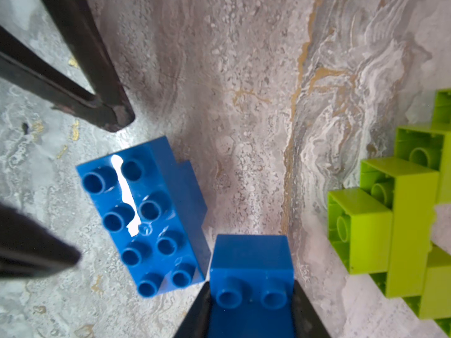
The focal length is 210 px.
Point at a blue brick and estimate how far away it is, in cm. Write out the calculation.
Location: (143, 189)
Opposite edges: (127, 149), (178, 288)
Size in the image = √((178 - 127)² + (288 - 149)²) = 148 px
Physical size ≈ 5.9 cm
Distance from the camera = focal length · physical size / size in the image = 210 · 5.9 / 148 = 8.4 cm
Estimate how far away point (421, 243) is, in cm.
10.1
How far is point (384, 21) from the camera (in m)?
0.10
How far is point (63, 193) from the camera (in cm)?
12.5
